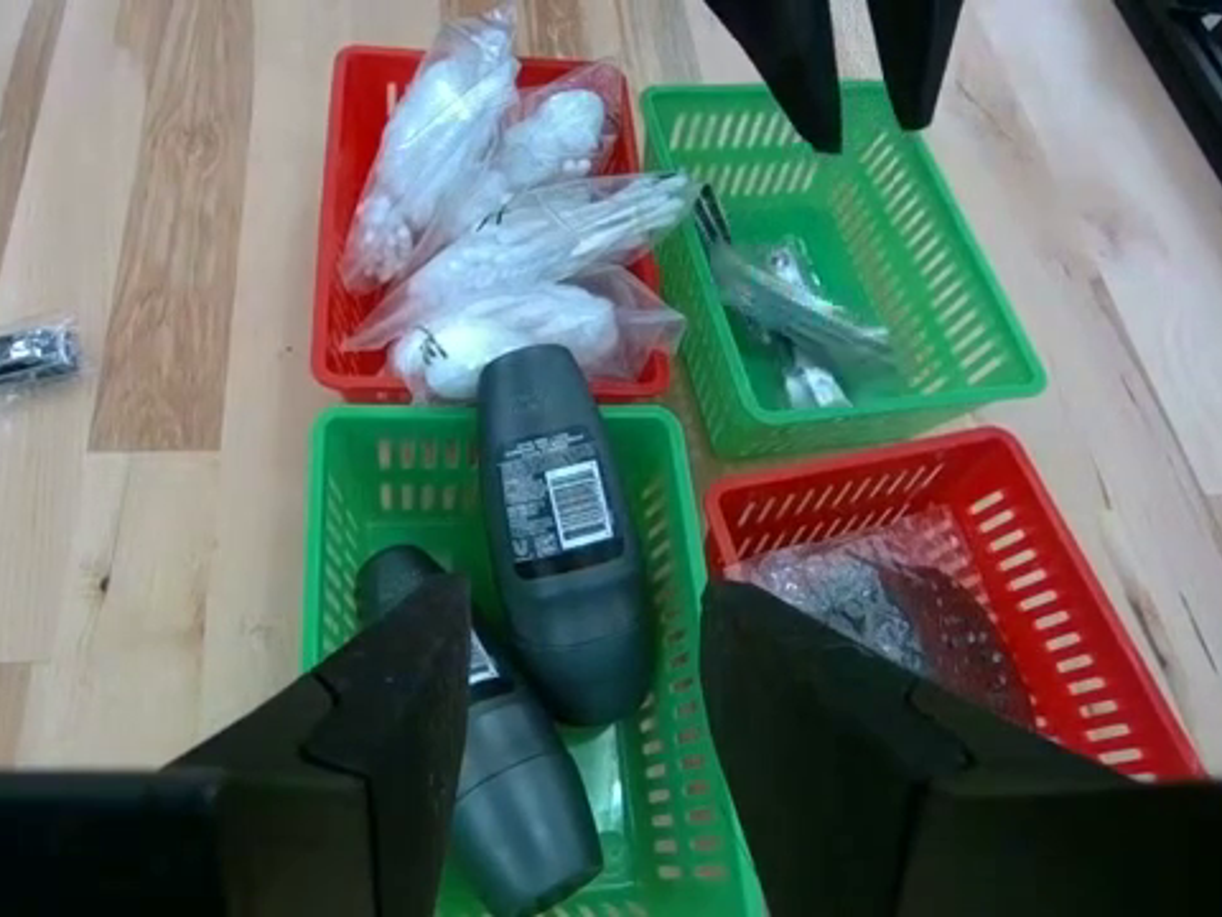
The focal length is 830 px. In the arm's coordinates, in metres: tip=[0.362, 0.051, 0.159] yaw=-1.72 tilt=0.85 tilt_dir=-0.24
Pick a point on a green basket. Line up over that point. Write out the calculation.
Green basket: at (859, 202)
Spot straight below the gripper: (492, 756)
Error right in the picture ≈ 0.161 m
Error up in the picture ≈ 0.237 m
Picture right, in the arm's axes = (cos(yaw), sin(yaw)) = (cos(-1.72), sin(-1.72)) = (-0.149, -0.989)
Picture up, in the arm's axes = (-sin(yaw), cos(yaw)) = (0.989, -0.149)
Move = error right * picture right + error up * picture up = 0.161 * (-0.149, -0.989) + 0.237 * (0.989, -0.149) = (0.210, -0.195) m
Target = tip + move = (0.362, 0.051) + (0.210, -0.195) = (0.572, -0.144) m
Distance to move = sqrt(0.210^2 + (-0.195)^2) = 0.287 m
Already lined up (within 0.02 m)? 0.287 >= 0.02, so no
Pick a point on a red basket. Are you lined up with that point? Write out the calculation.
Red basket: at (372, 75)
Spot straight below the gripper: (492, 756)
Error right in the picture ≈ -0.051 m
Error up in the picture ≈ 0.250 m
Picture right, in the arm's axes = (cos(yaw), sin(yaw)) = (cos(-1.72), sin(-1.72)) = (-0.149, -0.989)
Picture up, in the arm's axes = (-sin(yaw), cos(yaw)) = (0.989, -0.149)
Move = error right * picture right + error up * picture up = -0.051 * (-0.149, -0.989) + 0.250 * (0.989, -0.149) = (0.255, 0.013) m
Target = tip + move = (0.362, 0.051) + (0.255, 0.013) = (0.617, 0.064) m
Distance to move = sqrt(0.255^2 + 0.013^2) = 0.255 m
Lined up (within 0.02 m)? 0.255 >= 0.02, so no
